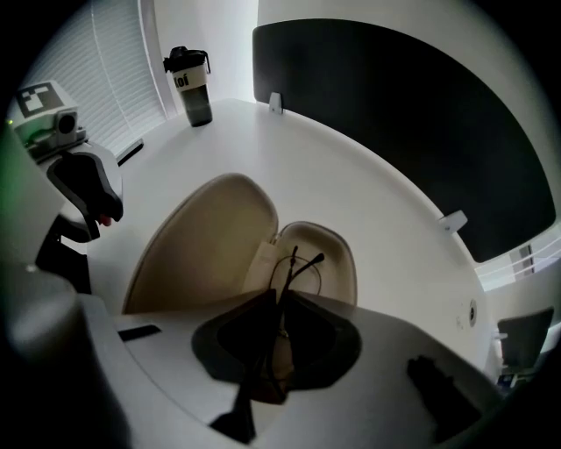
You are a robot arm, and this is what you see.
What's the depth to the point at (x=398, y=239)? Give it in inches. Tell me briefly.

The point at (x=398, y=239) is at a depth of 6.3 inches.

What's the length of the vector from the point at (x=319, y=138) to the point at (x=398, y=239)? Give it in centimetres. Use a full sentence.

The vector from the point at (x=319, y=138) to the point at (x=398, y=239) has a length of 25.2 centimetres.

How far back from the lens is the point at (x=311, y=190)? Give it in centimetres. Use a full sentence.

The estimated depth of the point at (x=311, y=190) from the camera is 18.8 centimetres.

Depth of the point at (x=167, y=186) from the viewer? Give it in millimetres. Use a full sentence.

The range from the camera to the point at (x=167, y=186) is 179 millimetres.

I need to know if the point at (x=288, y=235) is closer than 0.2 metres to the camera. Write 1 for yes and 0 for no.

1

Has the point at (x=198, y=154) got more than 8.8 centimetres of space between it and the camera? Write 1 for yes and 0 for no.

1

